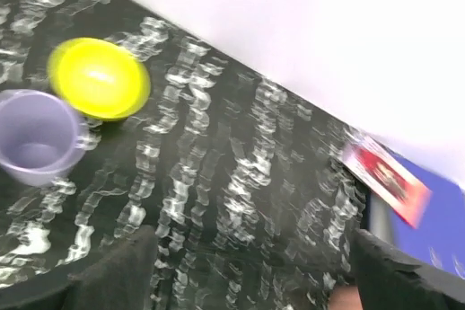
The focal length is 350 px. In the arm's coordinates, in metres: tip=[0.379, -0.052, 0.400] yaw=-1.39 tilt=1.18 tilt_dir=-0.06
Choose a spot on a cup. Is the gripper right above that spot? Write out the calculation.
Cup: at (29, 129)
Where the gripper would land: (113, 263)
Error right in the image ≈ -0.120 m
Error up in the image ≈ 0.153 m
Image right, in the arm's axes = (cos(yaw), sin(yaw)) = (cos(-1.39), sin(-1.39)) = (0.180, -0.984)
Image up, in the arm's axes = (-sin(yaw), cos(yaw)) = (0.984, 0.180)
Move = error right × image right + error up × image up = -0.120 × (0.180, -0.984) + 0.153 × (0.984, 0.180) = (0.129, 0.146) m
Target = tip + move = (0.379, -0.052) + (0.129, 0.146) = (0.508, 0.094) m
Distance to move = √(0.129² + 0.146²) = 0.195 m
Lined up (within 0.02 m)? 0.195 ≥ 0.02, so no
